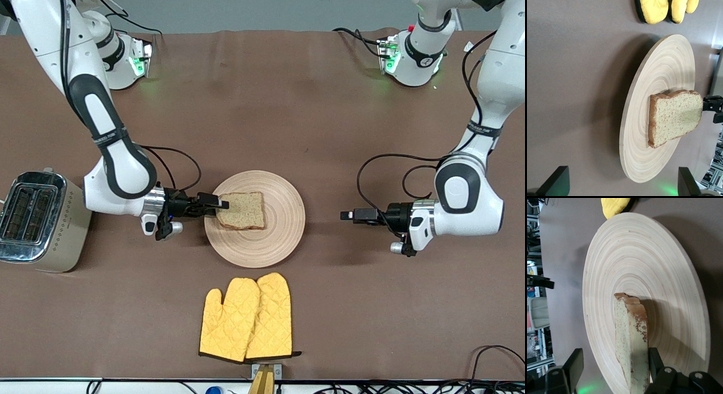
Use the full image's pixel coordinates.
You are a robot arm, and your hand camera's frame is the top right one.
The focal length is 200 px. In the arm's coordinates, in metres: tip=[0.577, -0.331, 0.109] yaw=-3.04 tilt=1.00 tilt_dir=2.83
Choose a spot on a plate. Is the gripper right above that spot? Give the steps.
Plate: pixel (659, 73)
Where the gripper would land: (542, 135)
Gap right in the picture ≈ 0.244 m
Gap up in the picture ≈ 0.018 m
Picture right, in the arm's axes = (cos(yaw), sin(yaw)) = (cos(-3.04), sin(-3.04)) = (-0.995, -0.101)
Picture up, in the arm's axes = (-sin(yaw), cos(yaw)) = (0.101, -0.995)
Move = gap right · picture right + gap up · picture up = 0.244 · (-0.995, -0.101) + 0.018 · (0.101, -0.995) = (-0.241, -0.043) m
Target = tip + move = (0.577, -0.331) + (-0.241, -0.043) = (0.336, -0.374) m
Length of the move = √((-0.241)² + (-0.043)²) = 0.245 m
Lined up (within 0.02 m)? 0.245 ≥ 0.02, so no
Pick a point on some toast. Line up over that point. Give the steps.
Toast: pixel (674, 115)
Where the gripper would land: (542, 135)
Gap right in the picture ≈ 0.279 m
Gap up in the picture ≈ -0.086 m (measured in the arm's xy plane; from this camera angle, the point appears above the landing spot)
Picture right, in the arm's axes = (cos(yaw), sin(yaw)) = (cos(-3.04), sin(-3.04)) = (-0.995, -0.101)
Picture up, in the arm's axes = (-sin(yaw), cos(yaw)) = (0.101, -0.995)
Move = gap right · picture right + gap up · picture up = 0.279 · (-0.995, -0.101) + (-0.086) · (0.101, -0.995) = (-0.286, 0.057) m
Target = tip + move = (0.577, -0.331) + (-0.286, 0.057) = (0.291, -0.274) m
Length of the move = √((-0.286)² + 0.057²) = 0.292 m
Lined up before moving (within 0.02 m)? 0.292 ≥ 0.02, so no
